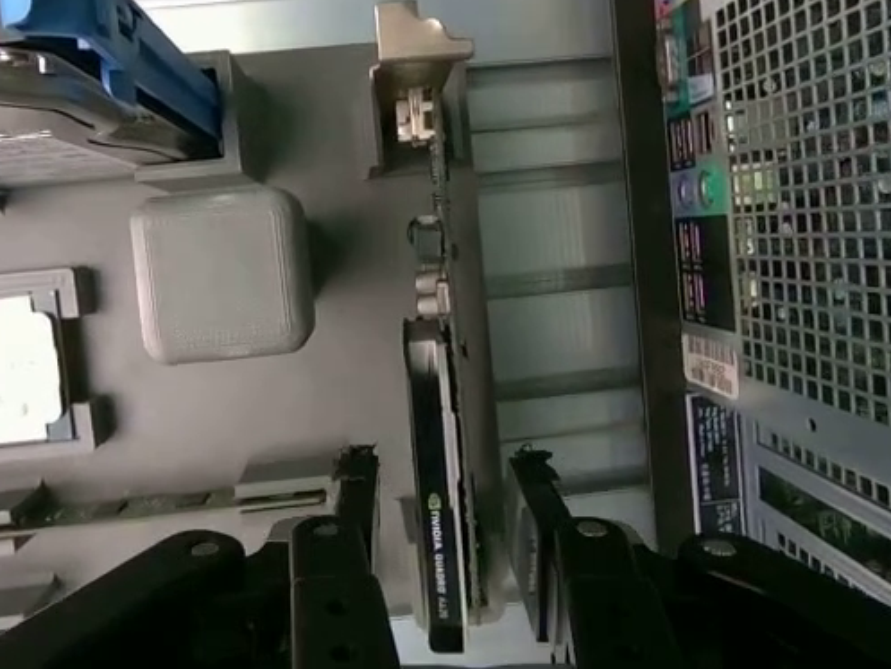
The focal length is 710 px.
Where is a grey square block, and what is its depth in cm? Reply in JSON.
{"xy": [219, 273], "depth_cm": 11.8}
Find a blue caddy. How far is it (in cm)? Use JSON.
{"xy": [104, 18], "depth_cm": 11.5}
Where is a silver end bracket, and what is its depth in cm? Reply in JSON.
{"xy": [418, 99], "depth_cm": 17.9}
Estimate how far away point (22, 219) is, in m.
0.251
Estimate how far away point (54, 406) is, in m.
0.241
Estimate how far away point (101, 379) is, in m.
0.256
